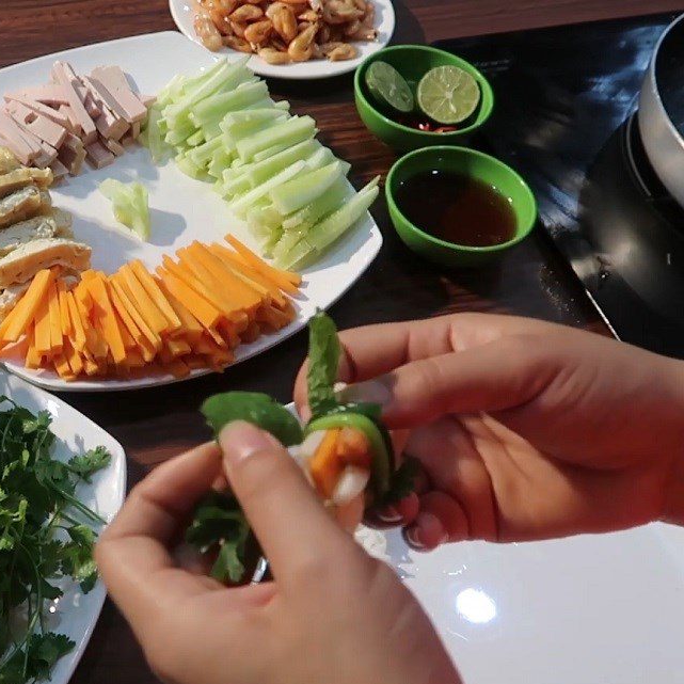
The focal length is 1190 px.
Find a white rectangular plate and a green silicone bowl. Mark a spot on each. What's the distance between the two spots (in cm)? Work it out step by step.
White rectangular plate: pixel (93, 211), depth ≈ 72.4 cm
Green silicone bowl: pixel (471, 170), depth ≈ 73.1 cm
Gap across the image ≈ 23.3 cm
Depth gap = 73.1 - 72.4 = 0.7 cm
Straight-line distance = sqrt(gap across the image^2 + depth gap^2) = sqrt(23.3^2 + 0.7^2) = 23.3 cm
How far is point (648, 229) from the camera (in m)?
0.729
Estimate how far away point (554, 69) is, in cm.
80.1
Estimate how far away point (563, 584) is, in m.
0.623
